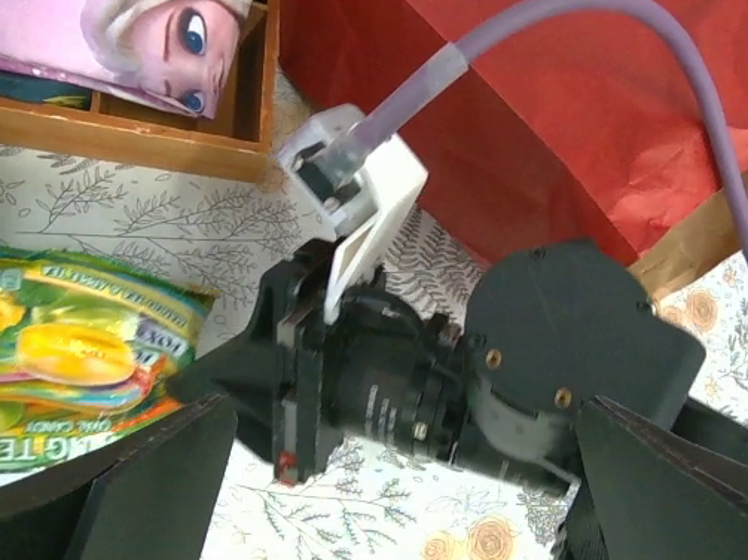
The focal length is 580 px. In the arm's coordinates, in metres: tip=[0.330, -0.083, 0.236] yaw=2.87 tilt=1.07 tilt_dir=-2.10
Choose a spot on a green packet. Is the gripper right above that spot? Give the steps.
Green packet: pixel (63, 343)
Where the gripper would land: (308, 407)
Gap right in the image ≈ -0.098 m
Gap up in the image ≈ 0.031 m
Image right, in the arm's axes = (cos(yaw), sin(yaw)) = (cos(2.87), sin(2.87)) = (-0.963, 0.268)
Image up, in the arm's axes = (-sin(yaw), cos(yaw)) = (-0.268, -0.963)
Move = gap right * image right + gap up * image up = -0.098 * (-0.963, 0.268) + 0.031 * (-0.268, -0.963) = (0.086, -0.056) m
Goal = tip + move = (0.330, -0.083) + (0.086, -0.056) = (0.416, -0.139) m
Length of the move = sqrt(0.086^2 + (-0.056)^2) = 0.103 m
Lined up (within 0.02 m)? 0.103 >= 0.02, so no
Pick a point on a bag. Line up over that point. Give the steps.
Bag: pixel (568, 135)
Where the gripper would land: (308, 407)
Gap right in the image ≈ 0.084 m
Gap up in the image ≈ 0.105 m
Image right, in the arm's axes = (cos(yaw), sin(yaw)) = (cos(2.87), sin(2.87)) = (-0.963, 0.268)
Image up, in the arm's axes = (-sin(yaw), cos(yaw)) = (-0.268, -0.963)
Move = gap right * image right + gap up * image up = 0.084 * (-0.963, 0.268) + 0.105 * (-0.268, -0.963) = (-0.109, -0.079) m
Goal = tip + move = (0.330, -0.083) + (-0.109, -0.079) = (0.221, -0.162) m
Length of the move = sqrt((-0.109)^2 + (-0.079)^2) = 0.135 m
Lined up before moving (within 0.02 m)? 0.135 >= 0.02, so no
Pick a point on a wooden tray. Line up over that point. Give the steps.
Wooden tray: pixel (228, 146)
Where the gripper would land: (308, 407)
Gap right in the image ≈ -0.027 m
Gap up in the image ≈ 0.141 m
Image right, in the arm's axes = (cos(yaw), sin(yaw)) = (cos(2.87), sin(2.87)) = (-0.963, 0.268)
Image up, in the arm's axes = (-sin(yaw), cos(yaw)) = (-0.268, -0.963)
Move = gap right * image right + gap up * image up = -0.027 * (-0.963, 0.268) + 0.141 * (-0.268, -0.963) = (-0.012, -0.143) m
Goal = tip + move = (0.330, -0.083) + (-0.012, -0.143) = (0.318, -0.226) m
Length of the move = sqrt((-0.012)^2 + (-0.143)^2) = 0.144 m
Lined up before moving (within 0.02 m)? 0.144 >= 0.02, so no
